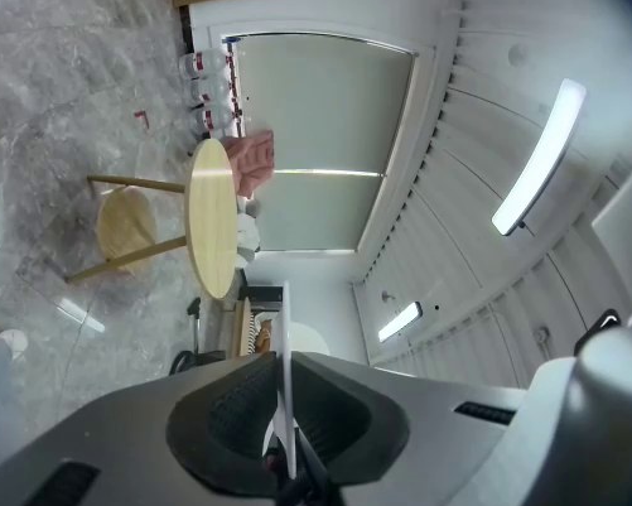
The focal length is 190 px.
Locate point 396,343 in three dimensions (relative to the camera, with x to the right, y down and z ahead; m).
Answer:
(1.317, 1.417, 2.805)

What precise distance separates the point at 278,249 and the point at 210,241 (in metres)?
3.116

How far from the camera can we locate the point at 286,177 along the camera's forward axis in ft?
8.429

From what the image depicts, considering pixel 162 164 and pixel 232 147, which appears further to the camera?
pixel 232 147

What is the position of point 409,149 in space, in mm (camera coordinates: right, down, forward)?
(1246, -1335, 2267)

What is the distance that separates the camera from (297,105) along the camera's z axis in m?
1.877

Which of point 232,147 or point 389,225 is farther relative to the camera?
point 389,225

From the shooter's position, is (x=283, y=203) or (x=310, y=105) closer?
(x=310, y=105)

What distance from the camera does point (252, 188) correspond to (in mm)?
2094

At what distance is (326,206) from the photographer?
3.031m

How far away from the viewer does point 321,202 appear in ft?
9.723

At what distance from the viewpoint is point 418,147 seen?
219.1cm

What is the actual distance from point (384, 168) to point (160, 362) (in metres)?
3.404

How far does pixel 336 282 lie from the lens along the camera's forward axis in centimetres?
426.4

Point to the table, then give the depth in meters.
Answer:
(212, 221), 0.523 meters

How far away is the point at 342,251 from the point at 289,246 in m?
1.055

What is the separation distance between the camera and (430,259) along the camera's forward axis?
7.620ft

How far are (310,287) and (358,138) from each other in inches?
116.11
